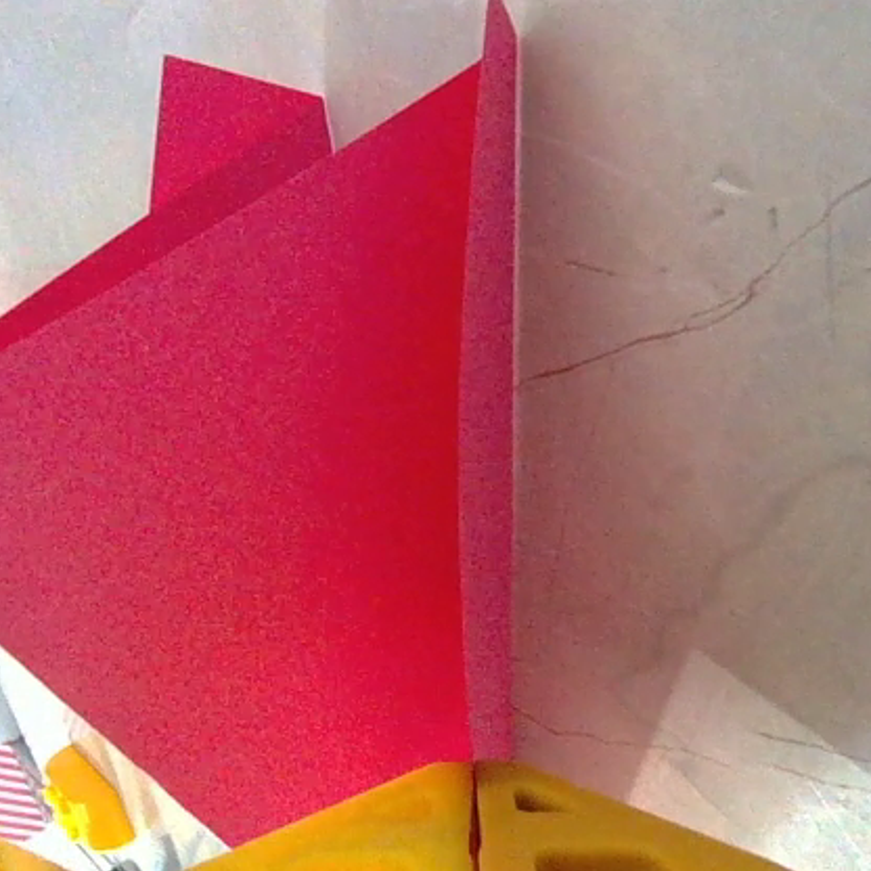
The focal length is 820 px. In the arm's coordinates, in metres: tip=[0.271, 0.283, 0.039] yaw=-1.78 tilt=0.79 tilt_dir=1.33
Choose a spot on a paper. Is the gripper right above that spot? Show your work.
Paper: at (206, 482)
Where the gripper would land: (623, 691)
Error right in the picture ≈ -0.051 m
Error up in the picture ≈ 0.026 m
Picture right, in the arm's axes = (cos(yaw), sin(yaw)) = (cos(-1.78), sin(-1.78)) = (-0.208, -0.978)
Picture up, in the arm's axes = (-sin(yaw), cos(yaw)) = (0.978, -0.208)
Move = error right × picture right + error up × picture up = -0.051 × (-0.208, -0.978) + 0.026 × (0.978, -0.208) = (0.036, 0.044) m
Goal = tip + move = (0.271, 0.283) + (0.036, 0.044) = (0.307, 0.327) m
Distance to move = √(0.036² + 0.044²) = 0.057 m
Lined up (within 0.02 m)? 0.057 ≥ 0.02, so no
